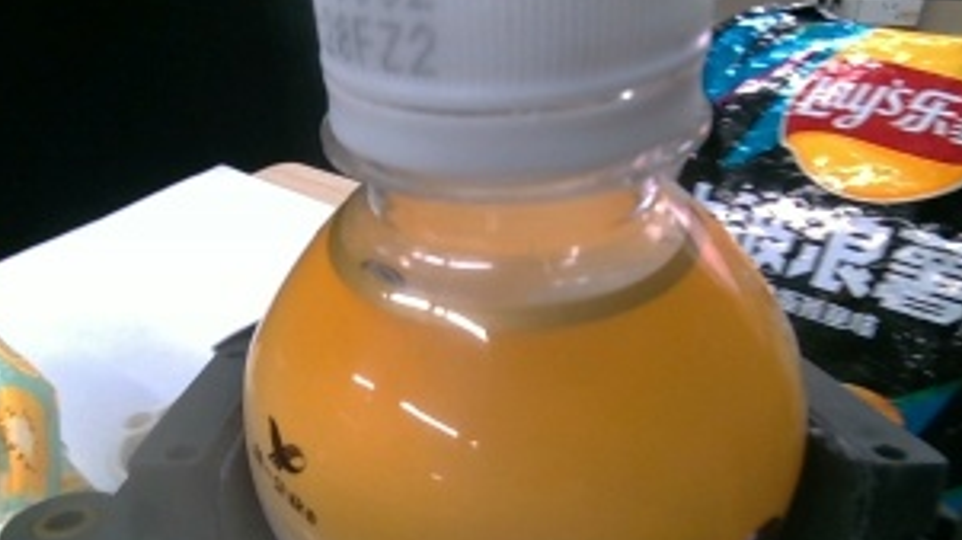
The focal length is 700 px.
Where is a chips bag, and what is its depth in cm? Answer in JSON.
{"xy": [909, 257], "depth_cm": 19.0}
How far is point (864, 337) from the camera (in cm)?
19.6
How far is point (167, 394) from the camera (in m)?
0.382
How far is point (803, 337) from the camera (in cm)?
20.5
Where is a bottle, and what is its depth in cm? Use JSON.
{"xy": [525, 401], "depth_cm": 6.0}
